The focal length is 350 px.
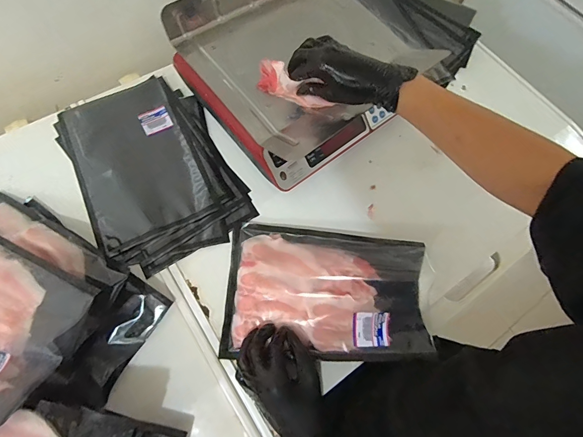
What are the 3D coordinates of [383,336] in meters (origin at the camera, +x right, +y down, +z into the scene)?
(0.131, 0.167, 0.522)

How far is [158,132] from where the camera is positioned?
2.042ft

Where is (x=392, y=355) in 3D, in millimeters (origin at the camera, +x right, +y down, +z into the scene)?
(141, 190, 516)

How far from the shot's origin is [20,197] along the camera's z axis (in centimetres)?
55.5

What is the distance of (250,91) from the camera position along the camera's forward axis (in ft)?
1.81

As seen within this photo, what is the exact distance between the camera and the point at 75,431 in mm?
395

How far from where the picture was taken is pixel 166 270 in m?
0.55

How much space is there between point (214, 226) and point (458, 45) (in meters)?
0.64

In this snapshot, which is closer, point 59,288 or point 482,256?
point 59,288

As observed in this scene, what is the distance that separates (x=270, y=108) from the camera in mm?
544

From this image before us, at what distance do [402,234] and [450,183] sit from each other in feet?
0.39

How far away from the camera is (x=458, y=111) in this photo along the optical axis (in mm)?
408

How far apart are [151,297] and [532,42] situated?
1.22 m

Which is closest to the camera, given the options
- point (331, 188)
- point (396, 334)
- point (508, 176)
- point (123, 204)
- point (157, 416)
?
point (508, 176)

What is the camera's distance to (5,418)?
372mm

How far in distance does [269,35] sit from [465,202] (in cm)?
45.6

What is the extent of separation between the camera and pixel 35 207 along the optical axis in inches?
21.56

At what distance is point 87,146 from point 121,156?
6.5 cm

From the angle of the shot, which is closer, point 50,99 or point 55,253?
point 55,253

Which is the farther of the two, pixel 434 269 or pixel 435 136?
pixel 434 269

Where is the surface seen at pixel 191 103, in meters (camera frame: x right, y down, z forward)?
(-0.192, -0.222, 0.649)

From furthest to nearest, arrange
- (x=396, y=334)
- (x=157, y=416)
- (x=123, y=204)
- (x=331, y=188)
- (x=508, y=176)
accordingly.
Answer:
(x=331, y=188)
(x=123, y=204)
(x=396, y=334)
(x=157, y=416)
(x=508, y=176)

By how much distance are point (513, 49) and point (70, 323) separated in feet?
4.35
